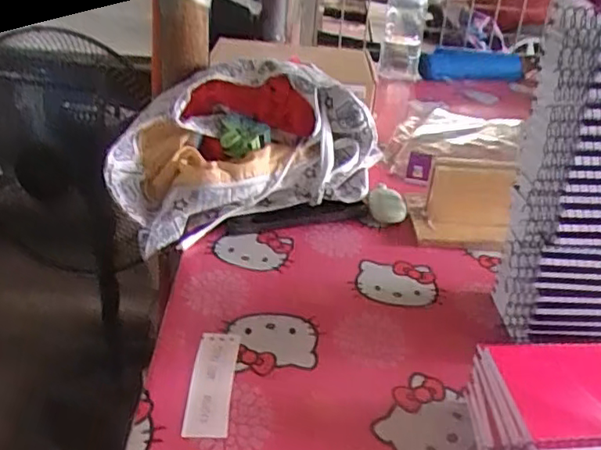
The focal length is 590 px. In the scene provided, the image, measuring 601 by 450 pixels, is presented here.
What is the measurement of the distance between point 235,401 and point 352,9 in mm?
1883

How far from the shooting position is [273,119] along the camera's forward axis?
2.339 feet

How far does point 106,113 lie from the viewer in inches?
44.26

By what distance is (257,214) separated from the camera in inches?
25.77

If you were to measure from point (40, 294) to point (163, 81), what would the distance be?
3.472 ft

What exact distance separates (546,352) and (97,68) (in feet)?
3.17

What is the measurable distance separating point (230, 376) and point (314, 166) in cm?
30.5

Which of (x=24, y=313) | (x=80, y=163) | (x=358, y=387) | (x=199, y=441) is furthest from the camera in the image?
(x=24, y=313)

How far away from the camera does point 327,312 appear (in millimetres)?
534

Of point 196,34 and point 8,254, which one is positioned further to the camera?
point 8,254

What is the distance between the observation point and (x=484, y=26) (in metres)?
1.51

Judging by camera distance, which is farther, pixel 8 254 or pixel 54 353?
pixel 8 254

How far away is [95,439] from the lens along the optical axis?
1.35 meters

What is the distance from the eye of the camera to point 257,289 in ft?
1.86

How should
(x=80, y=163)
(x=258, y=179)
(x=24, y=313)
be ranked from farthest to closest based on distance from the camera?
1. (x=24, y=313)
2. (x=80, y=163)
3. (x=258, y=179)

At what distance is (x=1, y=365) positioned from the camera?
1484 millimetres

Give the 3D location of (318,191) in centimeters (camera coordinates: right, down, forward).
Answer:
(2.0, -3.7, 65.6)

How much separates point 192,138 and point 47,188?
593 millimetres

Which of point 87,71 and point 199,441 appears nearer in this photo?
point 199,441

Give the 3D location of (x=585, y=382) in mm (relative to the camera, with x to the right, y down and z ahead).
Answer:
(183, 101, 379)

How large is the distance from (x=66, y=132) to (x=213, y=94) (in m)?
0.47

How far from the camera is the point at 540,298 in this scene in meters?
0.47

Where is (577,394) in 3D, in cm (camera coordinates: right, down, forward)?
(17.5, 10.8, 37.3)
